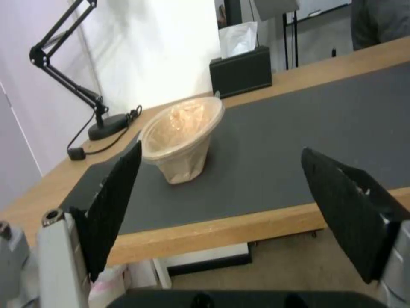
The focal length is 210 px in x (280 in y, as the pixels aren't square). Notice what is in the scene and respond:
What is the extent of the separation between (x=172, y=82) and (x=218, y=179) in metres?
0.59

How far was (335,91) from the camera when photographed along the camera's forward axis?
0.50 m

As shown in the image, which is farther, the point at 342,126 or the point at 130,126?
the point at 130,126

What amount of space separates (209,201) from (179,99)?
2.041 ft

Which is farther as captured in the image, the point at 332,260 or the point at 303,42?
the point at 303,42

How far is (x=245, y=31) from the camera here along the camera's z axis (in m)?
0.69

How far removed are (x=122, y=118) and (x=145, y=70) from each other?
204mm

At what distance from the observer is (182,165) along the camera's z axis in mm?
325

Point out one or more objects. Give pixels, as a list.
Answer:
- beige paper-pulp bowl [182,136]

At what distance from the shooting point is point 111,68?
34.07 inches

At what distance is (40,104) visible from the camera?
0.89 m

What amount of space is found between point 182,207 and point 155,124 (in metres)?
0.15

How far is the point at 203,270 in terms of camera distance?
3.997 ft

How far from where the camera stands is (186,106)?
456mm

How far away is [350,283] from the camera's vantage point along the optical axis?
95.2cm

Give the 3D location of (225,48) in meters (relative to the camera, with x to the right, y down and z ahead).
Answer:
(0.071, -0.269, 0.703)

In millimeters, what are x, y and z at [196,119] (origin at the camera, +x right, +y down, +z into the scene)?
(-16, -56, 436)

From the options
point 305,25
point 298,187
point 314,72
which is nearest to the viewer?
point 298,187
